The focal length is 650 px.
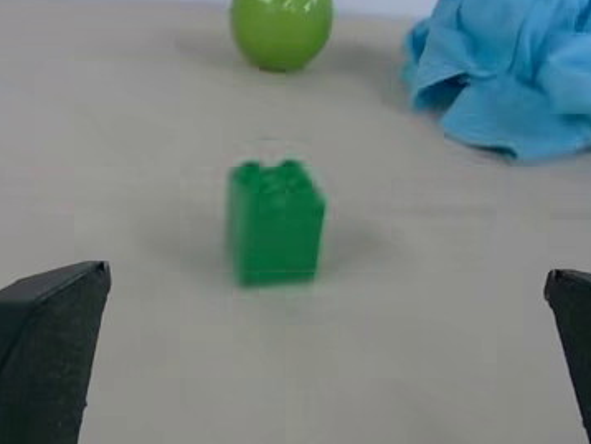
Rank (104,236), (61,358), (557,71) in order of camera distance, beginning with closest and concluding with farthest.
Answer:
(61,358), (104,236), (557,71)

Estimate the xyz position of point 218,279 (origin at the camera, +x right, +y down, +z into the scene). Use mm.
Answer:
(-31, 23, 259)

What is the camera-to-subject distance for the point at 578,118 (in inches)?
16.30

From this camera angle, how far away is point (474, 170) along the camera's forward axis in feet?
1.26

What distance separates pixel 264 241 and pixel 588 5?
30.9 cm

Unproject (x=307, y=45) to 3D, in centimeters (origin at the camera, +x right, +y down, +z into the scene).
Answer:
(0.9, -13.0, 48.4)

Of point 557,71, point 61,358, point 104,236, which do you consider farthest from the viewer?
point 557,71

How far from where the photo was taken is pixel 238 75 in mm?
485

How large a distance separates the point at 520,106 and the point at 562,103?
0.083 feet

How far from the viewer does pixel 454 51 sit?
438mm

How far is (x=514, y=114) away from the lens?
1.391 ft

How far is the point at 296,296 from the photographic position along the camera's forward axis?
0.25 metres

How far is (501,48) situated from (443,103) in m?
0.06

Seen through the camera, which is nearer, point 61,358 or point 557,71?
point 61,358

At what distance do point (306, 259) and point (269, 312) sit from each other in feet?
0.09

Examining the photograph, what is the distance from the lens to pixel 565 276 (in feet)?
0.33

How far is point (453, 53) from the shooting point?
0.44 meters

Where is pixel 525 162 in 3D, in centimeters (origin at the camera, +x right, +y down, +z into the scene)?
(14.0, -3.6, 40.0)

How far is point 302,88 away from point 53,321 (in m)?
0.42

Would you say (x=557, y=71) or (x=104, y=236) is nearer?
(x=104, y=236)

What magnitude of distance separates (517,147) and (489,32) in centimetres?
8.4

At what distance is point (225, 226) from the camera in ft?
0.97
